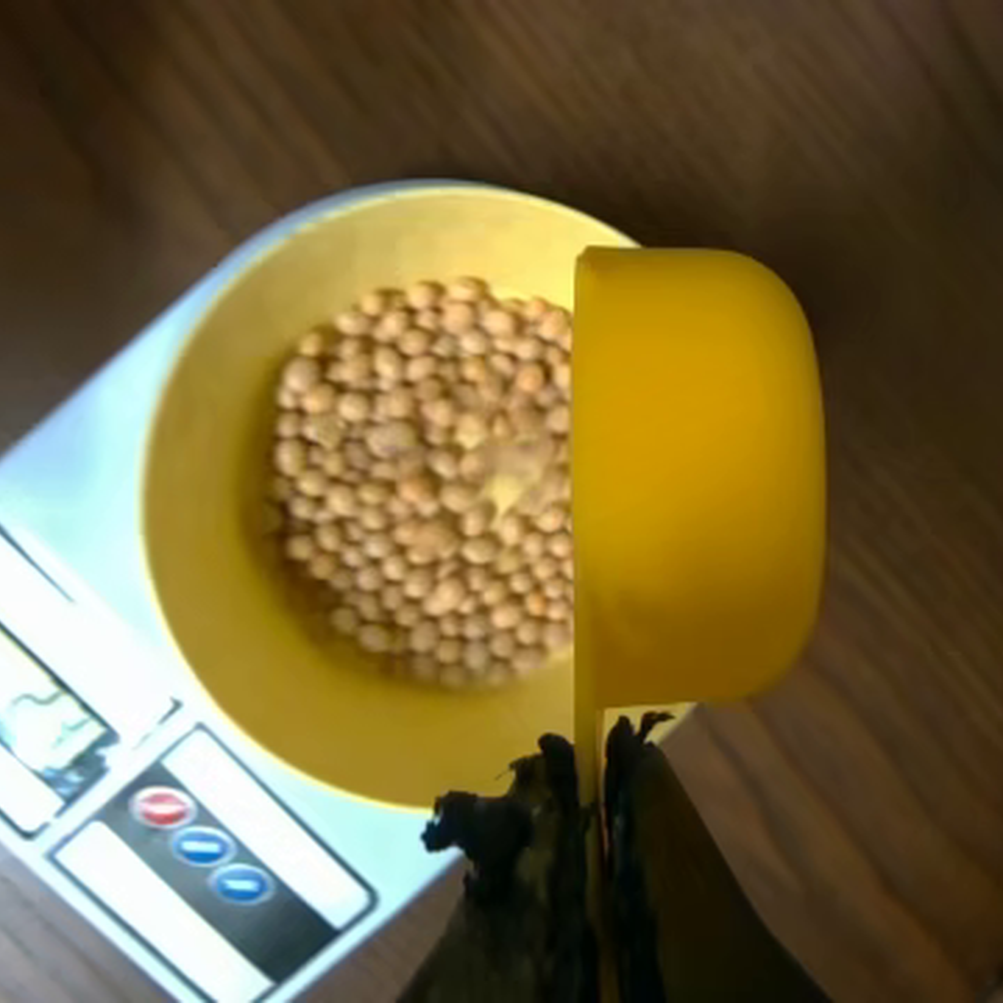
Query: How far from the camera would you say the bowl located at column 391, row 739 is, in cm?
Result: 19.1
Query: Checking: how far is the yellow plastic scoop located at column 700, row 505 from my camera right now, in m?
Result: 0.100
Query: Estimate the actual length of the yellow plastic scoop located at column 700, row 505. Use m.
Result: 0.054
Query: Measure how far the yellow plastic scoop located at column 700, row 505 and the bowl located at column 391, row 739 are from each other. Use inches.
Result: 4.6
